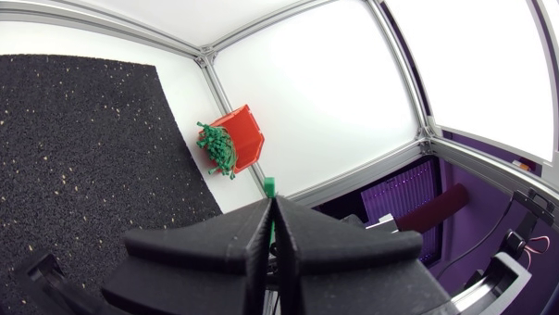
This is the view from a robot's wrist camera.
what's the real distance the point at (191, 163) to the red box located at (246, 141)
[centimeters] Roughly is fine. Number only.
30

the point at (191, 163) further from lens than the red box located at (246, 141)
Nope

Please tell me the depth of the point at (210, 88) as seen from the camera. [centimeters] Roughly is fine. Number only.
77

